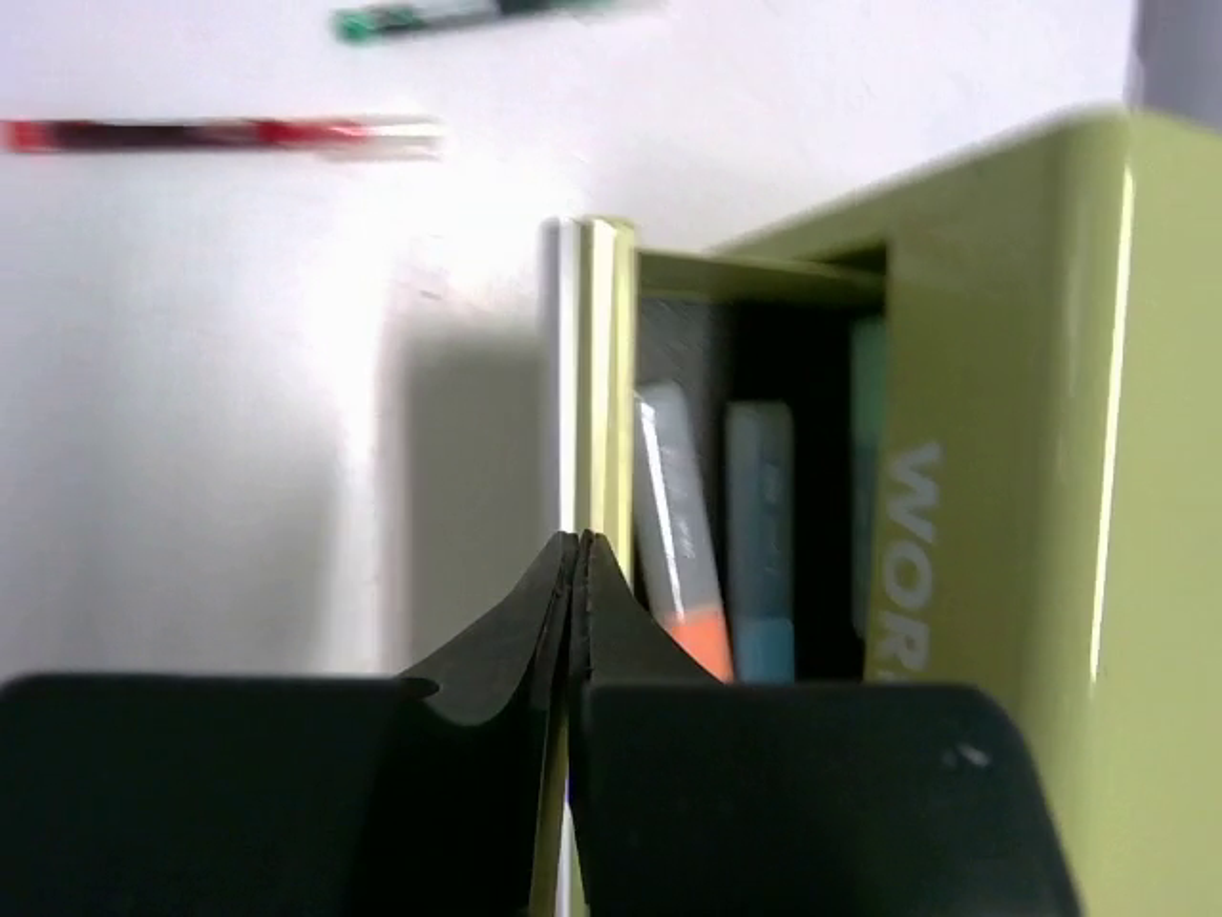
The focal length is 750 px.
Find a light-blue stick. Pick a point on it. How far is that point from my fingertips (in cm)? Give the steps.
Where the fingertips would meet: pixel (579, 553), depth ≈ 14.9 cm
Light-blue stick: pixel (758, 535), depth ≈ 25.4 cm
Ahead = object depth - fingertip depth = 25.4 - 14.9 = 10.5 cm
Right of the fingertips ≈ 5.6 cm
Down from the fingertips ≈ 0.6 cm
Straight-line distance = √(ahead² + right² + down²) = √(10.5² + 5.6² + 0.6²) = 11.9 cm
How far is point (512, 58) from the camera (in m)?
0.308
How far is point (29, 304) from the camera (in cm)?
25.1
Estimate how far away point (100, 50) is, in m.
0.254
